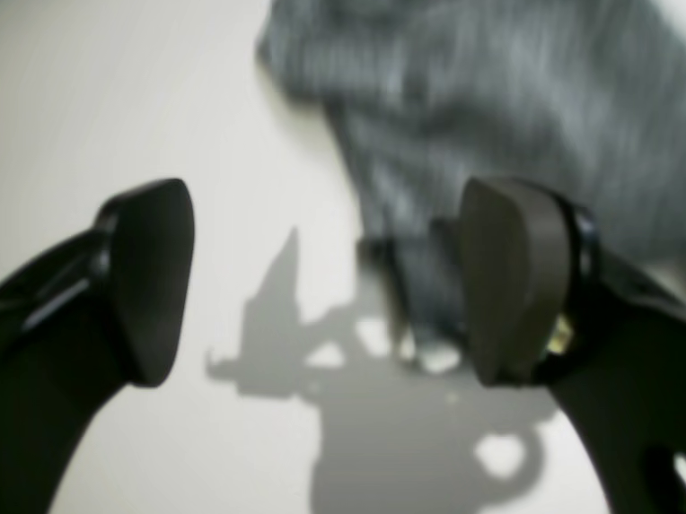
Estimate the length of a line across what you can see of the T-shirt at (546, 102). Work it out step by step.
Physical span ~ 16.4 cm
Opposite edges: (361, 207), (675, 30)
Apparent span = sqrt((675 - 361)**2 + (207 - 30)**2) = 360 px
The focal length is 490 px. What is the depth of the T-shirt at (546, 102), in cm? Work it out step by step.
Depth = focal length * physical span / apparent span = 490 * 16.4 / 360 = 22.3 cm
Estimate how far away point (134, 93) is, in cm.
33.4
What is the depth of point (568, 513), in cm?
20.2
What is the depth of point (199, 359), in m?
0.279
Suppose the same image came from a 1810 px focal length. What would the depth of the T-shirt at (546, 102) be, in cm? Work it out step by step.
Depth = focal length * physical span / apparent span = 1810 * 16.4 / 360 = 82.5 cm
